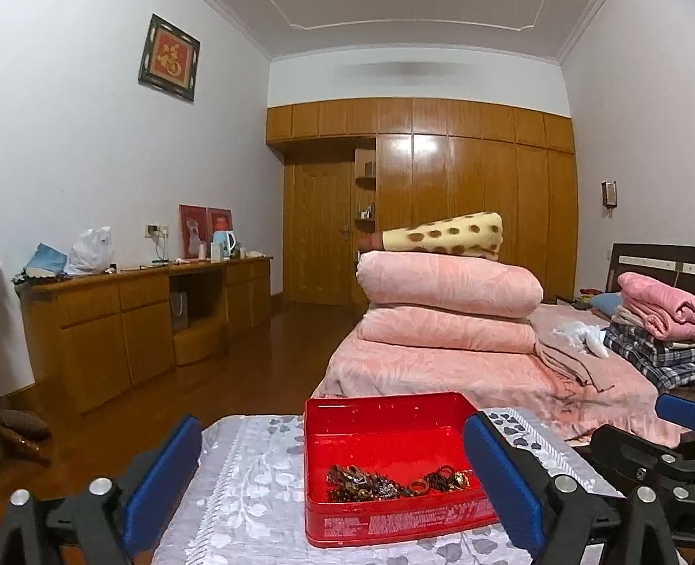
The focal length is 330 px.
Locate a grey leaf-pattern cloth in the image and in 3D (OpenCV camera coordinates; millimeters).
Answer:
(251,564), at (-89, 263, 219)

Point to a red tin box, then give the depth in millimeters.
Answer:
(386, 526), 255 millimeters

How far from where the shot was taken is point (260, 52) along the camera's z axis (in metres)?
3.20

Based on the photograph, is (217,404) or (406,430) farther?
(217,404)

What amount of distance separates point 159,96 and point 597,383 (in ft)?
9.82

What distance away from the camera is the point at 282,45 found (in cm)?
321.1

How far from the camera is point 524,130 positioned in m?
3.02

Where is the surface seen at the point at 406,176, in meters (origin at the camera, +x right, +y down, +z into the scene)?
(0.627, -1.120, 3.352)

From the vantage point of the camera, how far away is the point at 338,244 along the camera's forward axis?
4.05 metres

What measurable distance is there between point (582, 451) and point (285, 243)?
3.96 metres

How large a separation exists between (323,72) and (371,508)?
4.20m

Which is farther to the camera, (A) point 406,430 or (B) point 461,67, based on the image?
(B) point 461,67

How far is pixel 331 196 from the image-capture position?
402.0cm

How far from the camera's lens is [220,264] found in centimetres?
215.3

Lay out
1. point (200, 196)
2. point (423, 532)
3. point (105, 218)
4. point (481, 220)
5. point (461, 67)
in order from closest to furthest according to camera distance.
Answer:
1. point (423, 532)
2. point (481, 220)
3. point (105, 218)
4. point (200, 196)
5. point (461, 67)

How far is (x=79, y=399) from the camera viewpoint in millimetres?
1059

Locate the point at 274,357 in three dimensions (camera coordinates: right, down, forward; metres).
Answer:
(-0.494, 0.499, 2.161)

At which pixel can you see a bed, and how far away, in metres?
(494, 380), 0.860 metres

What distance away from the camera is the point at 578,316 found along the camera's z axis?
171.2 centimetres

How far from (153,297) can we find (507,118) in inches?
145.44

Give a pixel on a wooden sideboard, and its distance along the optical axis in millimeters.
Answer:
(143, 326), 1504 millimeters
